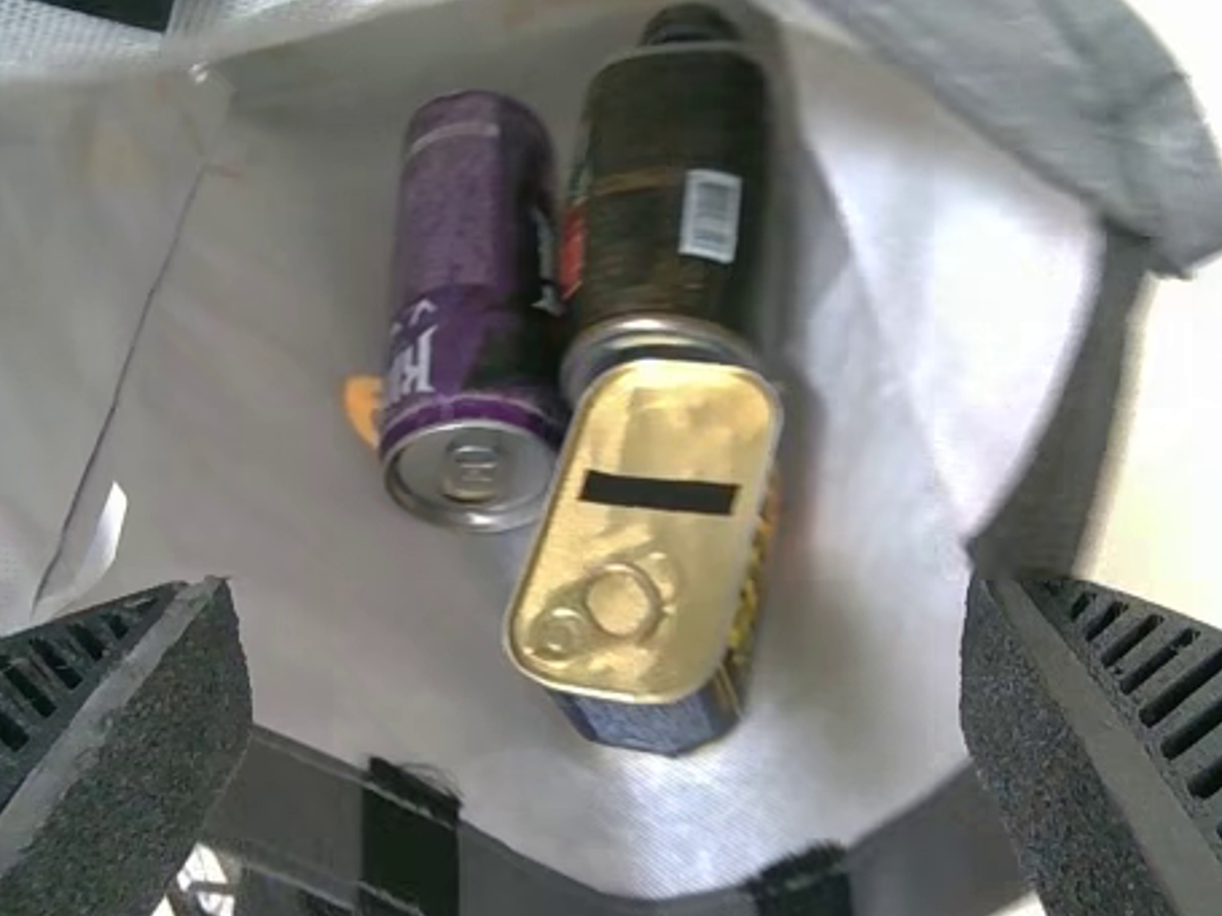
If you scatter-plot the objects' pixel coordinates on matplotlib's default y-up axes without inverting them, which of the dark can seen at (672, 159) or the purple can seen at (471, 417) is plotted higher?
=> the purple can
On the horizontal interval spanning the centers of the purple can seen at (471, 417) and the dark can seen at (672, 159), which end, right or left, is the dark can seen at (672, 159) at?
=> right
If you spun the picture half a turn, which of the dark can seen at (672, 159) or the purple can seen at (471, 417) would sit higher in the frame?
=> the purple can
